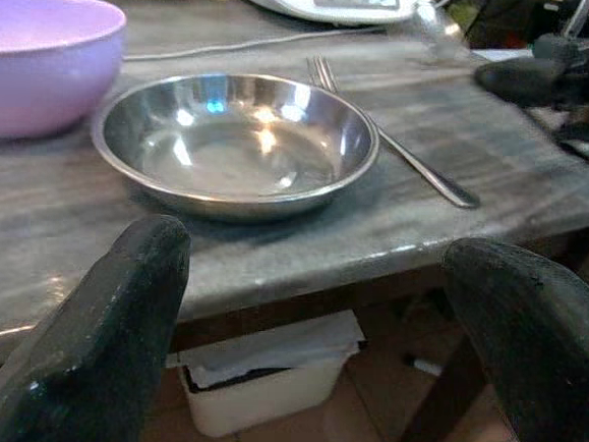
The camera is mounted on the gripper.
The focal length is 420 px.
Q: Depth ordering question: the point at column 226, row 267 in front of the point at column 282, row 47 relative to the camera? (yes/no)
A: yes
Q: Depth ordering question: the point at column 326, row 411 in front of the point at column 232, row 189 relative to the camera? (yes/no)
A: no
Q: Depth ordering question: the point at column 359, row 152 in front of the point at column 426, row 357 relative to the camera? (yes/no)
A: yes
